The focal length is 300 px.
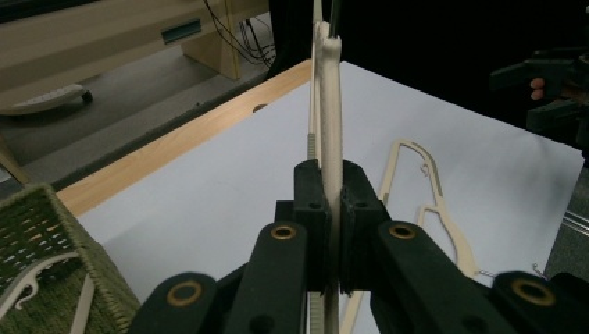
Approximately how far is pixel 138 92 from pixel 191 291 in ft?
6.23

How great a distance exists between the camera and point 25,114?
155.1 cm

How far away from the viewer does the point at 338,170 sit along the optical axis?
0.292 ft

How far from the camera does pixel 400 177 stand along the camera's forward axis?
0.46 metres

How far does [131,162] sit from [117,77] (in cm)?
162.1

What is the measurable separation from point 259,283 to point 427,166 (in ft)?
1.55

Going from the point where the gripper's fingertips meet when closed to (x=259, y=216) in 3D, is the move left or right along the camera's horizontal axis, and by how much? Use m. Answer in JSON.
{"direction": "left", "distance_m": 0.057}

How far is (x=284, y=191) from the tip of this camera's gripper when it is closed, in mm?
329

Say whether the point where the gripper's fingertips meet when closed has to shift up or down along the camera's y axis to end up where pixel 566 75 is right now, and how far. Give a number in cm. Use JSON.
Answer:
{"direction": "up", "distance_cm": 10.9}

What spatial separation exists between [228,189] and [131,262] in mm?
152

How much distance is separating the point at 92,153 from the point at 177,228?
3.985 ft

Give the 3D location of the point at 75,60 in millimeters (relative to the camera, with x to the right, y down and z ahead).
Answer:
(-870, -423, 1193)

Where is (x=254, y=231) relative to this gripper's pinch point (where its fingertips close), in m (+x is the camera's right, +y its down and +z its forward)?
(-0.061, 0.078, 0.279)

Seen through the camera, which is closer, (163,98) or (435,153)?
(435,153)

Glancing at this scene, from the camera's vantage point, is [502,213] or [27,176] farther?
[27,176]

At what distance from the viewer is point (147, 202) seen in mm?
425

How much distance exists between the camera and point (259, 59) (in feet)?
6.19

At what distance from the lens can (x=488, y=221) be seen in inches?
15.72

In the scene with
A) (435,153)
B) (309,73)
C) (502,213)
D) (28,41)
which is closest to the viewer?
(502,213)

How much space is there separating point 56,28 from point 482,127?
4.629 feet

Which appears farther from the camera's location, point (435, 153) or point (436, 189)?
point (435, 153)

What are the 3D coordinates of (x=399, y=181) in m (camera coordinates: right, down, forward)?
(0.159, 0.023, 0.451)

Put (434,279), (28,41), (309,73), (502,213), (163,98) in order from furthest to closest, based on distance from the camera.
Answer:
(163,98)
(28,41)
(309,73)
(502,213)
(434,279)

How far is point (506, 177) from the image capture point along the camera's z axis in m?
0.45

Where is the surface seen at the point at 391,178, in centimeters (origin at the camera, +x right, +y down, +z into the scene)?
(14.7, 1.9, 45.3)

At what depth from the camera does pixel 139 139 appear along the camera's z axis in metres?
1.41

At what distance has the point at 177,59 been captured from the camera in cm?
197.9
